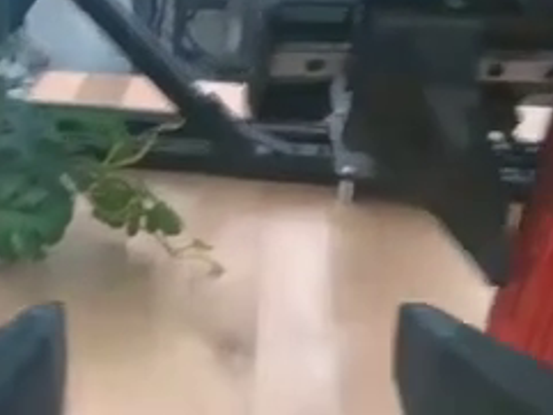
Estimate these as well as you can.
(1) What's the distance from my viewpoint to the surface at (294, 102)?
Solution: Roughly 10.4 in.
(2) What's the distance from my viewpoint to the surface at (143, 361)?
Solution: Roughly 16.5 in.
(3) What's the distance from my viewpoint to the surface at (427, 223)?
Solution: Roughly 22.6 in.
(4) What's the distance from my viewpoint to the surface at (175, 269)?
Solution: Roughly 19.5 in.
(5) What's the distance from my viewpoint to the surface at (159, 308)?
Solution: Roughly 18.1 in.
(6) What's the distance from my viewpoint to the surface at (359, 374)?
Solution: Roughly 17.0 in.
